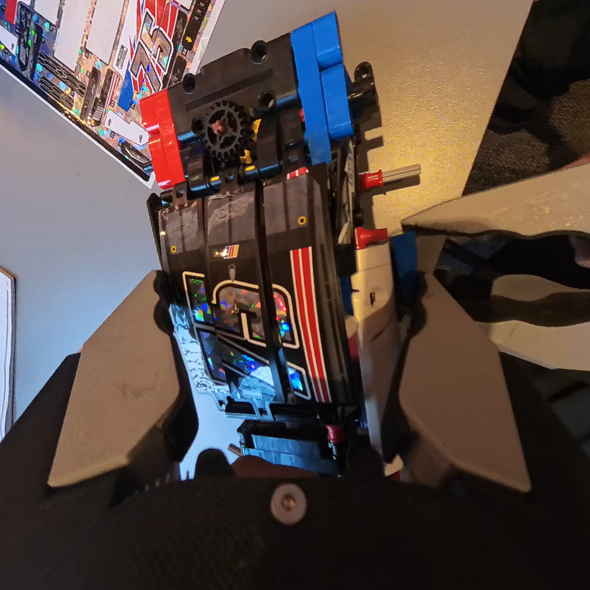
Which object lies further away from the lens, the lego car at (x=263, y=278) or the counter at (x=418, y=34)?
The counter is further.
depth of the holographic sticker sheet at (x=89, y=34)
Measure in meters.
Approximately 0.188 m.
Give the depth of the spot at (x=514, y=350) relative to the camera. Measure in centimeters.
It's 12.3 cm away.
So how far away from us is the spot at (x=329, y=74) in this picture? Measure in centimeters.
I'd say 10.0 cm.
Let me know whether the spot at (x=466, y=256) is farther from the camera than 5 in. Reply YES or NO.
YES.
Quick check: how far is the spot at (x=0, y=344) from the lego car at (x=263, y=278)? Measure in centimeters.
Around 35.2 cm, point to point.
